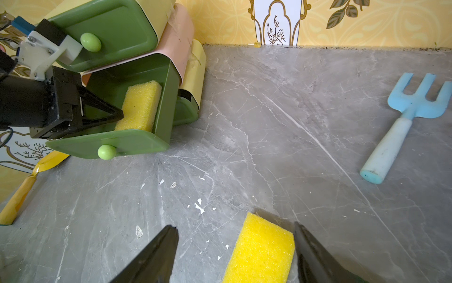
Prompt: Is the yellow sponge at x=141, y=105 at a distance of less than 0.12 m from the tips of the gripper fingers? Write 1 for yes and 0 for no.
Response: 0

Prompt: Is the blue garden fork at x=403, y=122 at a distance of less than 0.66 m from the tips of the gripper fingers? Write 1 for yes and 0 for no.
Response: 1

